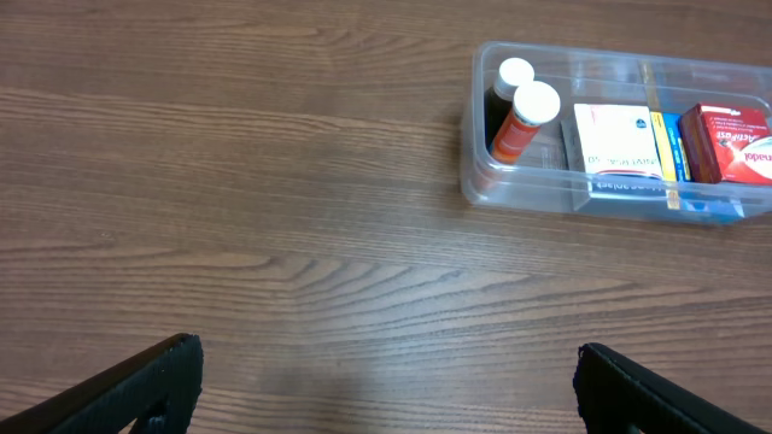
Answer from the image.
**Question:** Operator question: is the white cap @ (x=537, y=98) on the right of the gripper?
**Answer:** yes

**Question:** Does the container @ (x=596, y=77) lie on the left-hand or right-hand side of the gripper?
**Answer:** right

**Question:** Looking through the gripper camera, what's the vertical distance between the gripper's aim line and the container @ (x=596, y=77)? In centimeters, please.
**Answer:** up by 2.8 centimeters

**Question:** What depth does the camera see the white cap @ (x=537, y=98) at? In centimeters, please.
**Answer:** 28.6 centimeters

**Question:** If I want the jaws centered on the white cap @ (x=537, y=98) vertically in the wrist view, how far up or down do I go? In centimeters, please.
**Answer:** up by 2.5 centimeters

